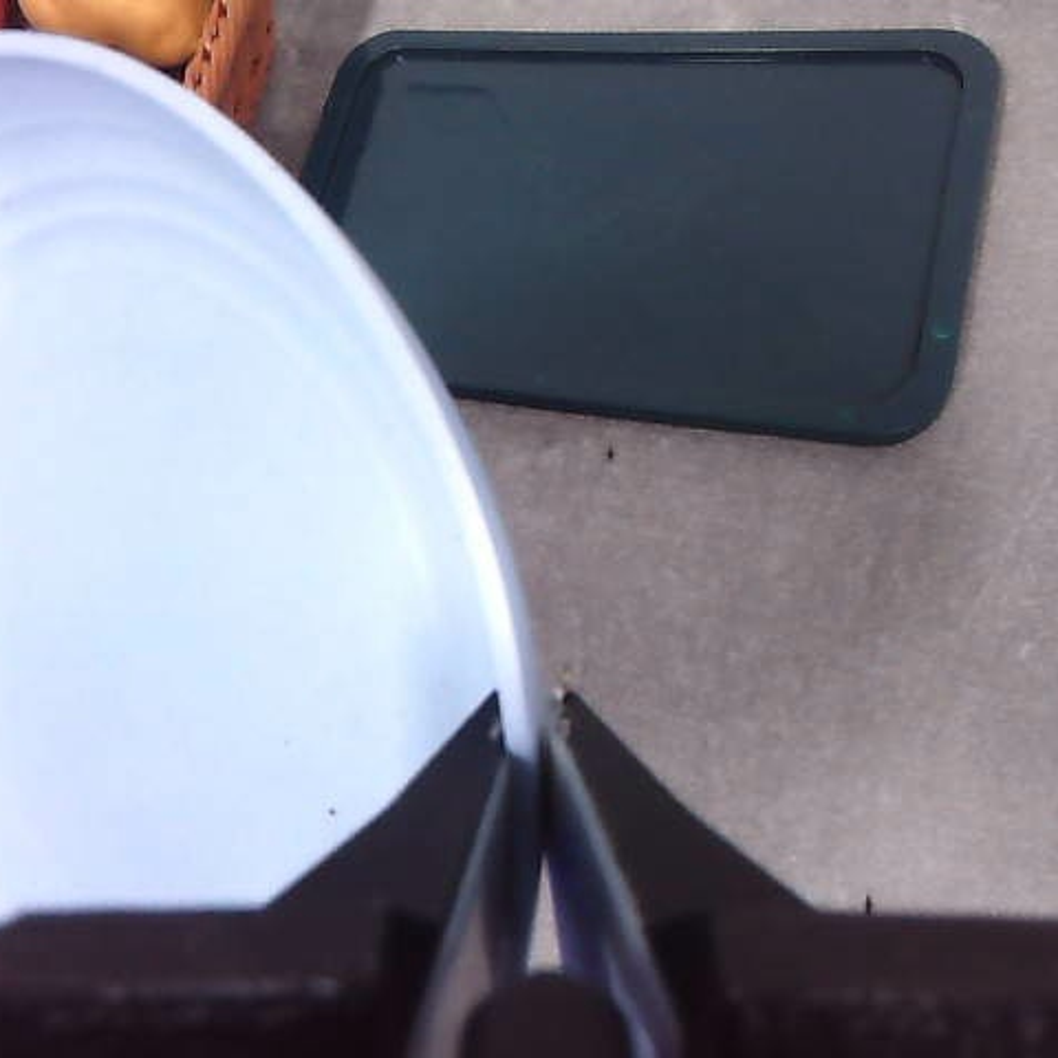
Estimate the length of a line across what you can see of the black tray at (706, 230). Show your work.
True size ≈ 27.1 cm
Edges: (305, 170), (971, 244)
Size in the image = √((971 − 305)² + (244 − 170)²) = 670 px
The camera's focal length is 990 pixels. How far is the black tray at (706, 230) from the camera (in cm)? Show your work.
Distance = focal length × true size ÷ size in the image = 990 × 27.1 ÷ 670 = 40.0 cm
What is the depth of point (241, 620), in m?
0.16
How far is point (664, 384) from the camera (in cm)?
35.5
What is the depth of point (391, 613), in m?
0.15
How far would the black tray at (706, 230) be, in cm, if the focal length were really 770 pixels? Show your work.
Distance = focal length × true size ÷ size in the image = 770 × 27.1 ÷ 670 = 31.1 cm
